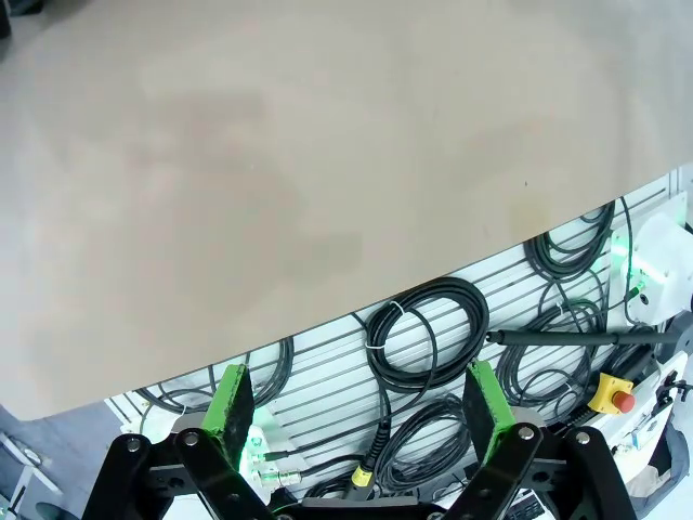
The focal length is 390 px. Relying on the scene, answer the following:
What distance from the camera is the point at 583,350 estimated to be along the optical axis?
62.6 cm

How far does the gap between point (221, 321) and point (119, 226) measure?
111 millimetres

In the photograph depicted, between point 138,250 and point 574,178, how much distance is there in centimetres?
37.8

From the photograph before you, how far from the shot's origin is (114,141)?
23.2 centimetres

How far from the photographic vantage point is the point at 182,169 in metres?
0.252

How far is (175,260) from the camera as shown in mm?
277

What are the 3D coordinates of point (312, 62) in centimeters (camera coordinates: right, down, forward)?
(-2.3, -13.6, 24.0)

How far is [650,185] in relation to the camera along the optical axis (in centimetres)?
51.4

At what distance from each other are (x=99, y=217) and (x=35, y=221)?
63 mm

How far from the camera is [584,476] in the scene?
7.6 centimetres

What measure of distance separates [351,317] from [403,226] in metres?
0.222

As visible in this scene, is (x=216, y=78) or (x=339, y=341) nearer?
(x=216, y=78)

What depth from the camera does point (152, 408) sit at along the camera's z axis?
496 mm

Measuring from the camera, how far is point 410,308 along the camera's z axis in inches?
19.71

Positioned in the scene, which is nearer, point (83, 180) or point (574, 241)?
point (83, 180)

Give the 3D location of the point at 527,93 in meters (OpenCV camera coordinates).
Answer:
(0.148, -0.139, 0.275)

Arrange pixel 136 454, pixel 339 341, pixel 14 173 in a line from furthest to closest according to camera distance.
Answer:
pixel 339 341
pixel 14 173
pixel 136 454

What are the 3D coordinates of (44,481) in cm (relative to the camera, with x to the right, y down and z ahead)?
(-161.4, 116.2, 138.7)

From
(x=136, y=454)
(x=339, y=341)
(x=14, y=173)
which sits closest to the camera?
(x=136, y=454)

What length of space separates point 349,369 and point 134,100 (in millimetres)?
426

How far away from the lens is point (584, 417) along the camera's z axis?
0.657 metres

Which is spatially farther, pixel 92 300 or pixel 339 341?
pixel 339 341

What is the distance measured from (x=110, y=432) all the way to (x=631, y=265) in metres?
1.847
